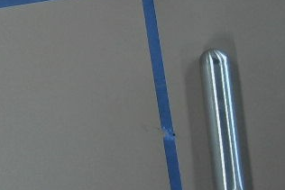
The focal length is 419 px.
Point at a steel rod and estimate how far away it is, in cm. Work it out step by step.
Location: (226, 159)
Opposite edges: (211, 151), (240, 147)
Size in pixels = √((240 - 211)² + (151 - 147)²) = 29 px
Real size ≈ 2.5 cm
Distance from the camera = focal length × real size / size in pixels = 419 × 2.5 / 29 = 36.1 cm
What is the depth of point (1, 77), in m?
0.371
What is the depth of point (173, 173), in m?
0.364
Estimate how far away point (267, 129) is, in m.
0.361
